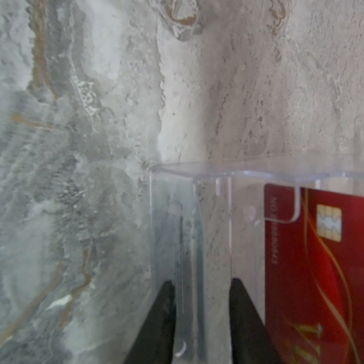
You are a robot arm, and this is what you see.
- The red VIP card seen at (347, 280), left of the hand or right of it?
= right
